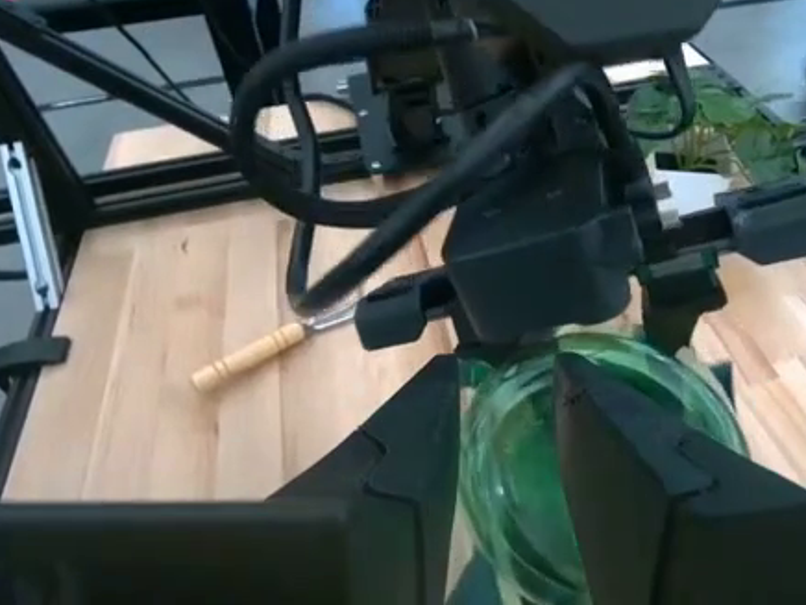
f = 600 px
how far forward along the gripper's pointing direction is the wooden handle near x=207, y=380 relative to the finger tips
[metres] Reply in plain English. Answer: The forward offset of the wooden handle near x=207, y=380 from the gripper's fingertips along the tool axis is 0.301 m.
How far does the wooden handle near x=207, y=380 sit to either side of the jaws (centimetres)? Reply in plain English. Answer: Seen from the wrist camera, the wooden handle near x=207, y=380 is offset from the fingertips by 19.7 cm to the left.
